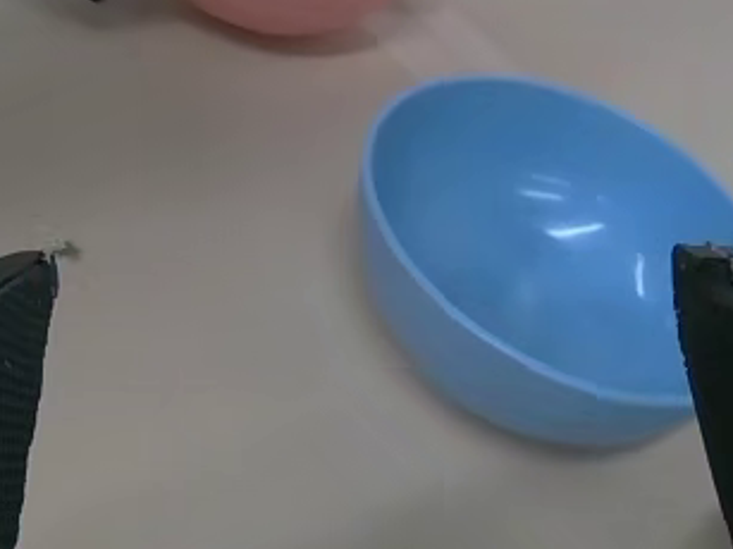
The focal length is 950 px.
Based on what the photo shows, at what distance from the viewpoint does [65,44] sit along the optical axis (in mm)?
339

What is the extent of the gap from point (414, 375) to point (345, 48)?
0.550 feet

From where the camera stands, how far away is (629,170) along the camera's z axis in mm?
334

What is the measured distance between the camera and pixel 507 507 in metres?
0.273

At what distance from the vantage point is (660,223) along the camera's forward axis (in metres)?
0.335

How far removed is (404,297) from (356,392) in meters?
0.044

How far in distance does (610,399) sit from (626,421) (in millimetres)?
16

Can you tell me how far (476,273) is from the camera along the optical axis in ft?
1.031

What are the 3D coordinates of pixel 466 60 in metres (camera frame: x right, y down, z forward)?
(0.045, -0.097, 0.427)

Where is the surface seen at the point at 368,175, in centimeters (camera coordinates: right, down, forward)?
(0.0, -2.7, 25.6)

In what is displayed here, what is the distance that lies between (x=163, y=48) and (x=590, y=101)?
0.161 m

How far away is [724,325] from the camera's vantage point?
0.308 feet

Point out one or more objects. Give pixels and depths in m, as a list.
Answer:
- blue bowl (555,225): 0.335 m

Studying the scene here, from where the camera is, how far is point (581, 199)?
33.7 centimetres

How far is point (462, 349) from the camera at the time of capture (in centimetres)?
24.5
